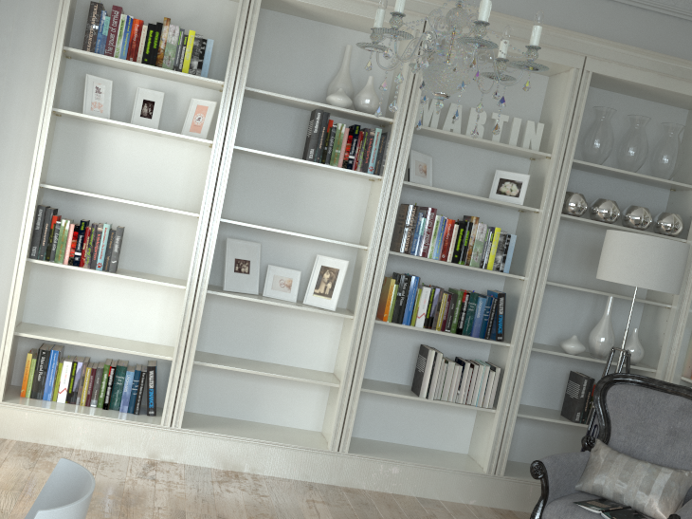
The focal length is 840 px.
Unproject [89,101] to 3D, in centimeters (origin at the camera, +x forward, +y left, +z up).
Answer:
(458, 141, 86)

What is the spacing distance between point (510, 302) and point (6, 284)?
3.01m

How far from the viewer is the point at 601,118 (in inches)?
205

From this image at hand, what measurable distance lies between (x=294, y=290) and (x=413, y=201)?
932 millimetres

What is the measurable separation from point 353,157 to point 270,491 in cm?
190

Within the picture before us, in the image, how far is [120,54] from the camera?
458 centimetres

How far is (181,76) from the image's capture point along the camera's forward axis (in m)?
4.58

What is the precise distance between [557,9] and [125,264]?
3.06m

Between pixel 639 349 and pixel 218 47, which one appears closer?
pixel 218 47

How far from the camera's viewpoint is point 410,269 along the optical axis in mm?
5230

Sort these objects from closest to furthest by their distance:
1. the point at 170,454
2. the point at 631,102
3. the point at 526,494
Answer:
the point at 170,454 → the point at 526,494 → the point at 631,102

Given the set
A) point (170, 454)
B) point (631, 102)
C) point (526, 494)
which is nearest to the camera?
point (170, 454)

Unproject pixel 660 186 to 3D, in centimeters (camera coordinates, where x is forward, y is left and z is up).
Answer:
(543, -199, 46)

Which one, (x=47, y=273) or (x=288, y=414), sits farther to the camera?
(x=288, y=414)

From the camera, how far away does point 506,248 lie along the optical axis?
504 centimetres

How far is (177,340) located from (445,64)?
2.48 m

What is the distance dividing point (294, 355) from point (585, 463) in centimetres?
180

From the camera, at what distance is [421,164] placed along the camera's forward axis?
4977 mm

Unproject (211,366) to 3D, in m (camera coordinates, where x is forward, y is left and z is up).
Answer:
(4.70, 0.76, -0.60)

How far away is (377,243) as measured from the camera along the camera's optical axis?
4781 millimetres

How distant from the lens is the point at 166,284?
4615mm

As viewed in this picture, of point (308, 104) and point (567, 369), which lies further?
point (567, 369)

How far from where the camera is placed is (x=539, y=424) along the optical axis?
5492 mm
